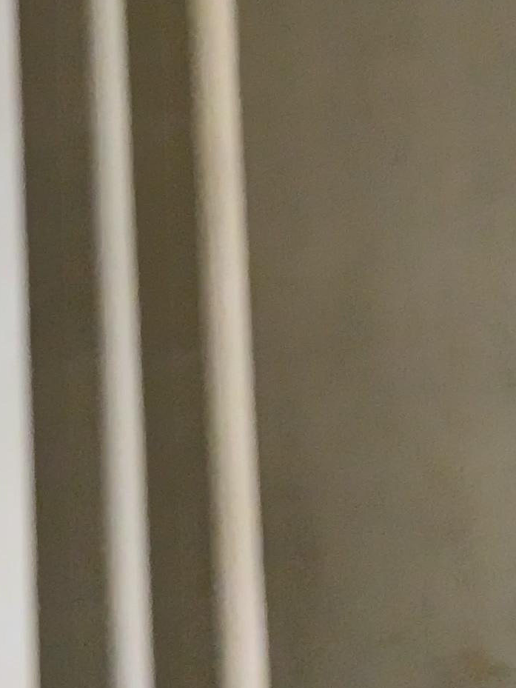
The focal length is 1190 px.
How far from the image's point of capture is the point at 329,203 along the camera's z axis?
245cm

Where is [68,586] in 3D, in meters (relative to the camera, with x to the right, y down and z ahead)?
(-0.40, 0.51, 2.56)

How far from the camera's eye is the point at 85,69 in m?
2.53

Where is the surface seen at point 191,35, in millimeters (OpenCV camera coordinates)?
(-143, -661, 2509)

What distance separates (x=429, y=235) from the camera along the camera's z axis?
2.48 m

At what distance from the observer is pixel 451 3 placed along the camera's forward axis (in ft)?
8.12

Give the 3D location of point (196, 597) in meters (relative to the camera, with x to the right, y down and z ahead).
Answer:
(-0.13, 0.52, 2.50)

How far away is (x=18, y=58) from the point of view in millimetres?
2522

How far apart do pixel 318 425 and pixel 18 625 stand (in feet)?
2.49

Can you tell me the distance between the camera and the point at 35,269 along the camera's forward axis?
2521 millimetres

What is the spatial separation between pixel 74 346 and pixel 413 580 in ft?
2.78

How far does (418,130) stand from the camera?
8.12 feet

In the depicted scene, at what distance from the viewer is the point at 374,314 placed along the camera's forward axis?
8.08ft

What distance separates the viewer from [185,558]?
2496mm
